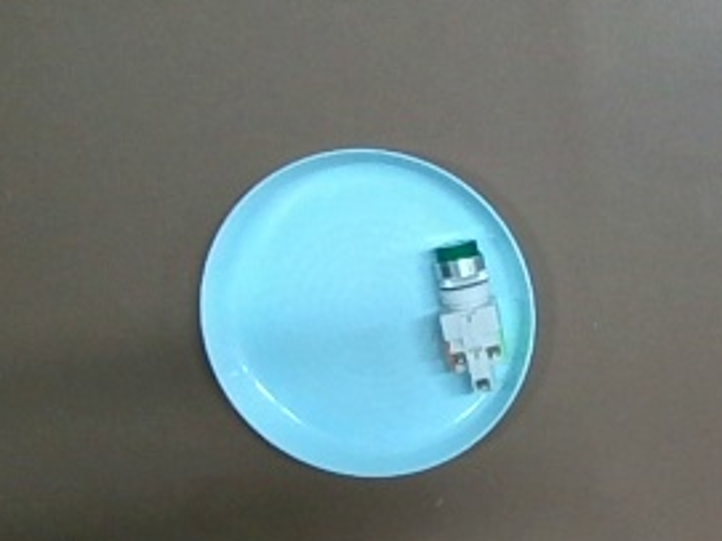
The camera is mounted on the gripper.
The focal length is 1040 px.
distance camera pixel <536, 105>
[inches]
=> 21.9 inches
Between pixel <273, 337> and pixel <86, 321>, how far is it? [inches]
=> 4.3 inches
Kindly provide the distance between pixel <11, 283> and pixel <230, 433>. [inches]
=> 5.8 inches
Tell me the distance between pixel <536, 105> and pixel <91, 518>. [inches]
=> 14.1 inches
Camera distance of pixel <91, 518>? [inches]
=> 25.4 inches
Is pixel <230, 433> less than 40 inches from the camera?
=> Yes
